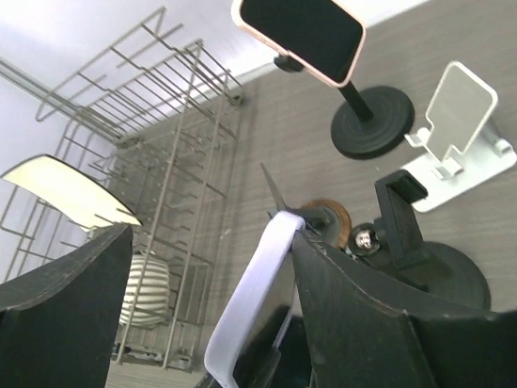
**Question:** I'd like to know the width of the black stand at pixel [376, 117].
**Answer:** Side to side, the width of the black stand at pixel [376, 117] is about 10.6 cm.

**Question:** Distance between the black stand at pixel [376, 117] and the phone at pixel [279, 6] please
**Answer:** The estimated distance from the phone at pixel [279, 6] to the black stand at pixel [376, 117] is 22.0 cm.

